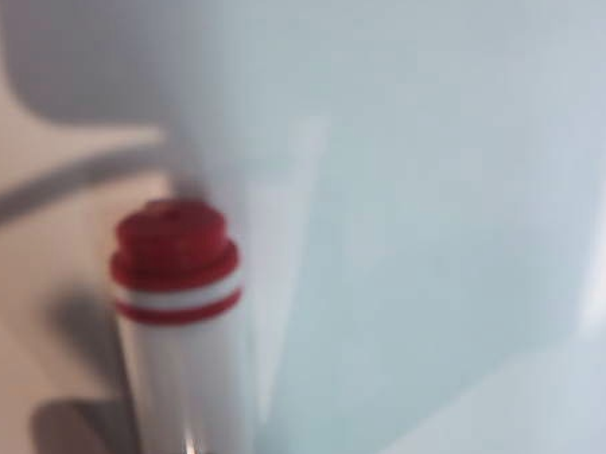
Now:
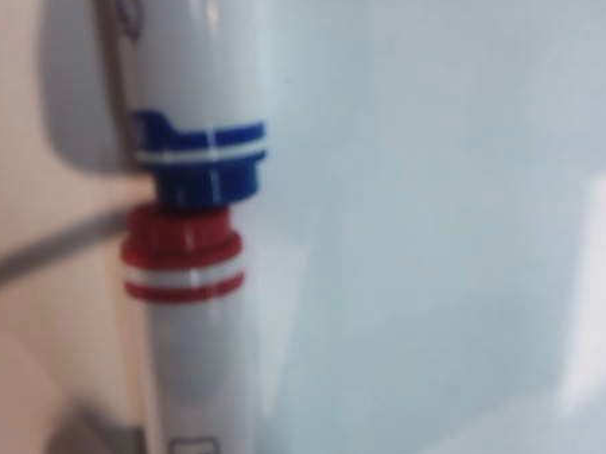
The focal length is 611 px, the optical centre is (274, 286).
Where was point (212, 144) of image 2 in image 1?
moved
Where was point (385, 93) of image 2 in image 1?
out of view
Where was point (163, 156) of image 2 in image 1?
moved
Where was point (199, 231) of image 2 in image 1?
moved
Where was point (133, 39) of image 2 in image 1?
out of view
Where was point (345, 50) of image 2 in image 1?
out of view
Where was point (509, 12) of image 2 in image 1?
out of view
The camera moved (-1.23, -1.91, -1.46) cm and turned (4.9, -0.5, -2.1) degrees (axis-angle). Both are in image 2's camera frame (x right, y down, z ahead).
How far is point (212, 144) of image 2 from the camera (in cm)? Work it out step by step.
In image 1: it moved, so can't triangulate
Depth ≈ 6.8 cm
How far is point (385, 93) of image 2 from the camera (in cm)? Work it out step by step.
In image 1: out of view, so can't triangulate
Depth ≈ 7.8 cm
